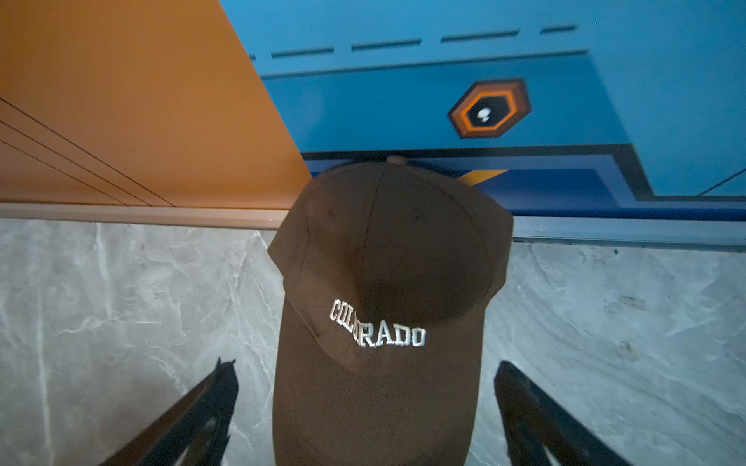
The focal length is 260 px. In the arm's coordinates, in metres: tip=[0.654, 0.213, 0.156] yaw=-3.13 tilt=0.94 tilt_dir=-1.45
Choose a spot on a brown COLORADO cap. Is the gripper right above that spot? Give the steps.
Brown COLORADO cap: pixel (389, 248)
Spot straight below the gripper: (386, 374)
Gap right in the image: about 0.009 m
Gap up in the image: about 0.061 m
Image right, in the arm's axes = (cos(yaw), sin(yaw)) = (cos(-3.13), sin(-3.13)) = (-1.000, -0.012)
Image up, in the arm's axes = (-sin(yaw), cos(yaw)) = (0.012, -1.000)
Move = gap right * image right + gap up * image up = 0.009 * (-1.000, -0.012) + 0.061 * (0.012, -1.000) = (-0.008, -0.061) m
New position = tip + move = (0.654, 0.213) + (-0.008, -0.061) = (0.646, 0.152) m
Distance to move = sqrt((-0.008)^2 + (-0.061)^2) = 0.062 m
Lined up (within 0.02 m)? 0.062 >= 0.02, so no
